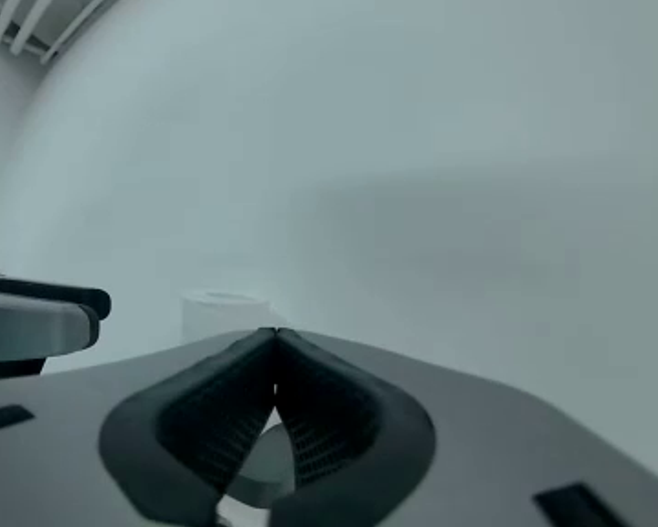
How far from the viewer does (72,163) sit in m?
0.46

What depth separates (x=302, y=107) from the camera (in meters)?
0.26

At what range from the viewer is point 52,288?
15.2 cm

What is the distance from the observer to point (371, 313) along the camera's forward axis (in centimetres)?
22.0

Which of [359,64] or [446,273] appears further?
[359,64]

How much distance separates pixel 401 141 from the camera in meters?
0.23

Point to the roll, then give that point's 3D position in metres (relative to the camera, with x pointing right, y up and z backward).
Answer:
(222, 313), at (-0.100, -0.051, -0.257)

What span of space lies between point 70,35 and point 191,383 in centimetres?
215.9

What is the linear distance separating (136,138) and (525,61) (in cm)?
55.6

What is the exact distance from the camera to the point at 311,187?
0.818 ft

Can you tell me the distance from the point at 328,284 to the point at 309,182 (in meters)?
0.10

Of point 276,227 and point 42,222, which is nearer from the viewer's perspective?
point 276,227

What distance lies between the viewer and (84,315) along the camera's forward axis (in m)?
0.11

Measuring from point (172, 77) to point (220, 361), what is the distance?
0.50 metres

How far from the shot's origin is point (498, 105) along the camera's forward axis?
20.0 centimetres

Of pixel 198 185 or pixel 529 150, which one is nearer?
pixel 529 150

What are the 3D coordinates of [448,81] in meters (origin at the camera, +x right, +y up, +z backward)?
(0.119, 0.162, -0.216)

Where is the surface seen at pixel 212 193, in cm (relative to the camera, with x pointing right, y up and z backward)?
(-13.1, 7.6, -28.7)
